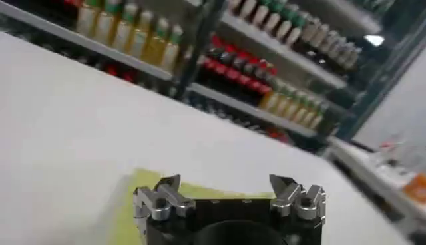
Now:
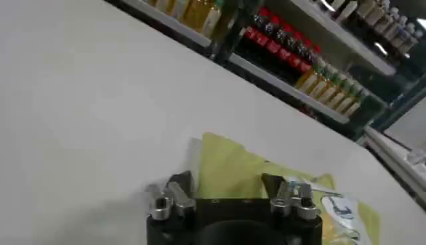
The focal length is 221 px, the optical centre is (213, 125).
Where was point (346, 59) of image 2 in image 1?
[303, 77]
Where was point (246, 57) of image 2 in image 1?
[208, 85]
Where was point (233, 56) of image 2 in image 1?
[195, 86]
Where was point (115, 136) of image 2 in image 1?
[33, 185]
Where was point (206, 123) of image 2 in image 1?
[144, 157]
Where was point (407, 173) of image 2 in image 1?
[372, 176]
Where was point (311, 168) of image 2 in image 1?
[260, 187]
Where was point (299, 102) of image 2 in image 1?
[265, 122]
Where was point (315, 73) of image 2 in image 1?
[275, 94]
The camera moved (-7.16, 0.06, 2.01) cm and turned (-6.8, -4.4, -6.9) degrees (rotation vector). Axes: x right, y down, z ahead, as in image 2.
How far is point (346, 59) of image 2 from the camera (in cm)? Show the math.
Same point in image 1: (303, 77)
Lens distortion: small
With the camera's turn undone = (303, 77) rotated by (6.8, 4.4, 6.9) degrees = (334, 60)
Disparity in x = 334 - 346 = -12 px
Pixels from centre = 334 - 213 = 121 px
Depth = (focal length * move right - pixels from centre * move ahead) / disparity = (221 * (-7.16) - 121 * 2.01) / (-12) = (-1582.36 - 243.21) / (-12) = -1825.57 / (-12) = 152.1 cm
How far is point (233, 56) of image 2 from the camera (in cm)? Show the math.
Same point in image 1: (195, 86)
Lens distortion: small
With the camera's turn undone = (195, 86) rotated by (6.8, 4.4, 6.9) degrees = (218, 58)
Disparity in x = 218 - 233 = -15 px
Pixels from centre = 218 - 213 = 5 px
Depth = (focal length * move right - pixels from centre * move ahead) / disparity = (221 * (-7.16) - 5 * 2.01) / (-15) = (-1582.36 - 10.05) / (-15) = -1592.41 / (-15) = 106.2 cm
